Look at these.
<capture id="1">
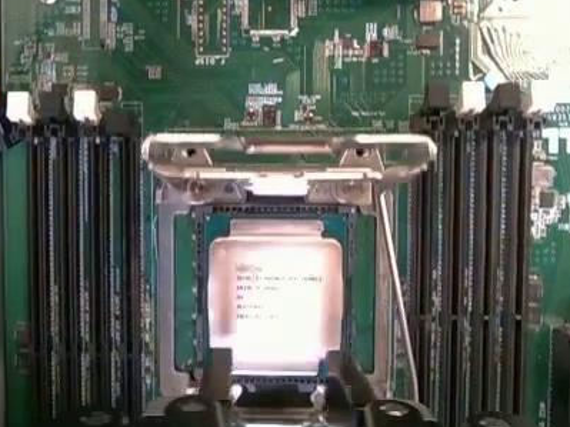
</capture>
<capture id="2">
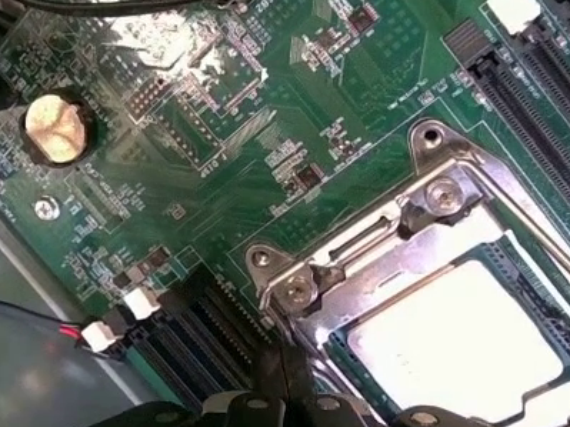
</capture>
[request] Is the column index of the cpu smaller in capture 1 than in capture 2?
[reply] yes
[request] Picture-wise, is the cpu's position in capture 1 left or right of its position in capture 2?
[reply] left
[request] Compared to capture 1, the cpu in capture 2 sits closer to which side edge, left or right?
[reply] right
